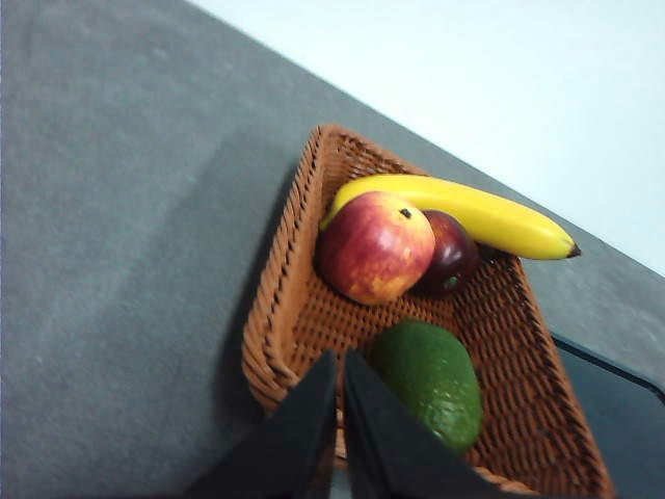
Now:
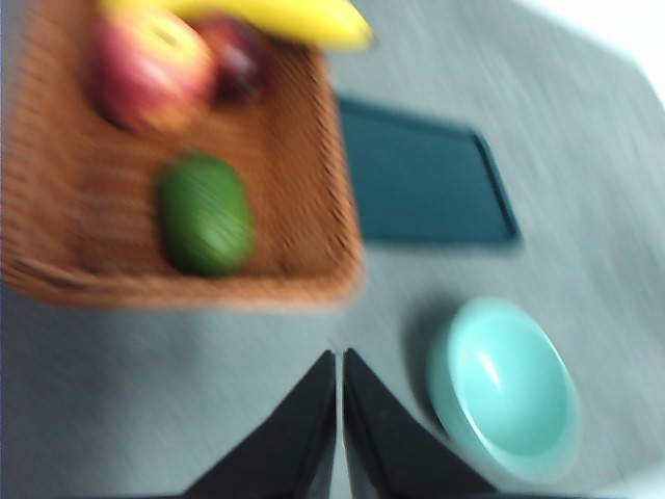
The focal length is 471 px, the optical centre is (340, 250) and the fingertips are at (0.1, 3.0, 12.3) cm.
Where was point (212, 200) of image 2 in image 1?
[445, 362]
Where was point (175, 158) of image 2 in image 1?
[376, 329]
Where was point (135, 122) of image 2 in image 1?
[357, 282]
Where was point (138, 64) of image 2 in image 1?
[381, 227]
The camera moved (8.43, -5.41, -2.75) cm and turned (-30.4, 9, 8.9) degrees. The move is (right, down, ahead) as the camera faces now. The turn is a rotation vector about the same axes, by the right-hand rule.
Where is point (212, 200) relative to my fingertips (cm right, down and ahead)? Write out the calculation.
Match in image 1: (445, 362)
Lens distortion: small
With the camera's turn undone = (445, 362) rotated by (30.4, -9, -8.9) degrees = (366, 94)
Shift in x = 366 - 212 = 154 px
Pixels from centre = 366 - 340 = 26 px
Depth = (focal length · move right - pixels from centre · move ahead) / shift = (471 · 8.43 - 26 · (-2.75)) / 154 = (3970.53 - (-71.5)) / 154 = 4042.03 / 154 = 26.2 cm
Right of the camera = (x - centre x) · depth / focal length = (212 - 340) · 26.2 / 471 = -7.1 cm
Down from the camera = (y - centre y) · depth / focal length = (200 - 250) · 26.2 / 471 = -2.8 cm
Offset = (right, down, depth) - fingertips = (-7.1, -2.8, 26.2) - (0.1, 3.0, 12.3) = (-7.2, -5.8, 13.9) cm
Would closing now pinch that exact spot? no
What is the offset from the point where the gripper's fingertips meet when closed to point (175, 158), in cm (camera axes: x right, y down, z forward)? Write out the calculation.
Match in image 1: (376, 329)
Lens distortion: small
With the camera's turn undone = (376, 329) rotated by (30.4, -9, -8.9) degrees = (292, 70)
Shift in x = 292 - 175 = 117 px
Pixels from centre = 292 - 340 = -48 px
Depth = (focal length · move right - pixels from centre · move ahead) / shift = (471 · 8.43 - (-48) · (-2.75)) / 117 = (3970.53 - 132) / 117 = 3838.53 / 117 = 32.8 cm
Right of the camera = (x - centre x) · depth / focal length = (175 - 340) · 32.8 / 471 = -11.5 cm
Down from the camera = (y - centre y) · depth / focal length = (158 - 250) · 32.8 / 471 = -6.4 cm
Offset = (right, down, depth) - fingertips = (-11.5, -6.4, 32.8) - (0.1, 3.0, 12.3) = (-11.6, -9.4, 20.5) cm
Would closing now pinch that exact spot? no
